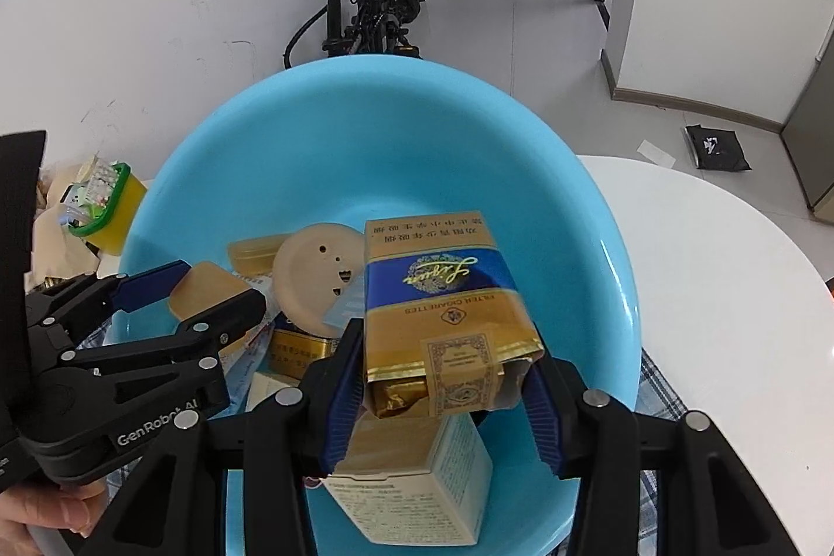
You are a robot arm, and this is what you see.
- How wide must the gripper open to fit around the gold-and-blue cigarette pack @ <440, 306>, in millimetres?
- 49 millimetres
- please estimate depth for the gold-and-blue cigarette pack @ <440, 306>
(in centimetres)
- 11 centimetres
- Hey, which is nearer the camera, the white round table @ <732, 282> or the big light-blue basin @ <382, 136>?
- The big light-blue basin
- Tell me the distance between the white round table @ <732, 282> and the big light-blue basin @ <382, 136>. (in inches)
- 13 inches
